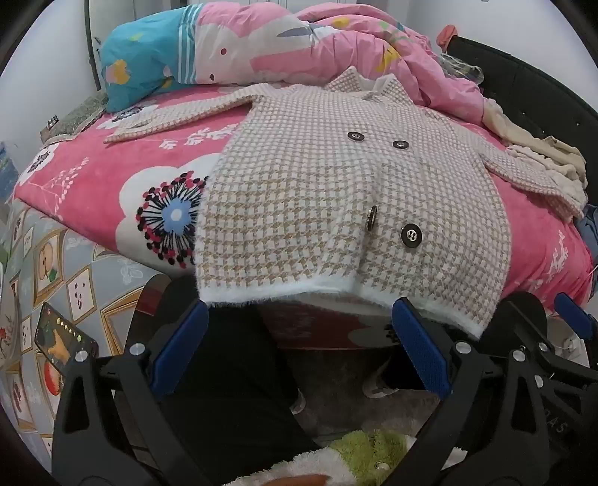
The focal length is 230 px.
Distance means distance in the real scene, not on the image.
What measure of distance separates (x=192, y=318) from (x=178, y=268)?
0.215m

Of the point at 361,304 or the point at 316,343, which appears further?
the point at 316,343

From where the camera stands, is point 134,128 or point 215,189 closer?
point 215,189

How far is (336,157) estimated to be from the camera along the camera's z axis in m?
0.296

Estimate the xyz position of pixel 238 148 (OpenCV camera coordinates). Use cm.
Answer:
(-8.9, -12.9, 30.3)

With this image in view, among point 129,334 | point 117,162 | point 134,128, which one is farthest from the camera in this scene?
point 134,128

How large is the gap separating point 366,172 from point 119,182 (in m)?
0.371

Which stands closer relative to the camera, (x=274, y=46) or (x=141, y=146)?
(x=141, y=146)

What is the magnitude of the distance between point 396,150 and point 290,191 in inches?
7.72

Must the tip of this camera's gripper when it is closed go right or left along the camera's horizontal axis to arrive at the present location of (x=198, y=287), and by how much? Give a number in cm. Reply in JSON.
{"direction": "left", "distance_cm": 10.2}

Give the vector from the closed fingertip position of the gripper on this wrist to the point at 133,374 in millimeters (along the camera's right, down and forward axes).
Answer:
(-53, 8, -81)

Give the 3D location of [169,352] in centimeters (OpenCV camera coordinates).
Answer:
(-4.7, 4.1, 6.6)

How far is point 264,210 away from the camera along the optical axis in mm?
251

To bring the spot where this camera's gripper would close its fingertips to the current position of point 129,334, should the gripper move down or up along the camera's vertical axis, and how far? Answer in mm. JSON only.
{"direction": "down", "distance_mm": 66}

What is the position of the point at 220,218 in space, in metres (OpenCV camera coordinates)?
(-0.089, -0.023, 0.243)

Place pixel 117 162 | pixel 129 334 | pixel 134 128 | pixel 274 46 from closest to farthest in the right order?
pixel 129 334 → pixel 117 162 → pixel 134 128 → pixel 274 46

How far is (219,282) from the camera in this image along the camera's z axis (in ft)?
0.720

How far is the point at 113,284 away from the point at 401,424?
79.5 centimetres

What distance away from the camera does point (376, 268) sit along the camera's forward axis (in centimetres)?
24.0

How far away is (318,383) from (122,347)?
0.566 m

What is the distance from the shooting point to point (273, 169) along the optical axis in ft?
0.890

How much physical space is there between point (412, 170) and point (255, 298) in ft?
0.879

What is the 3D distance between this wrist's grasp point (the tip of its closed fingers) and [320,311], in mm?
219

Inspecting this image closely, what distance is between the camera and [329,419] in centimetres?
51.1

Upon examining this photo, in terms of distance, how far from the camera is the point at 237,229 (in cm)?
24.5

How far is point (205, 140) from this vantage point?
0.341 meters

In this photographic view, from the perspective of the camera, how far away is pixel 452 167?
1.072 ft
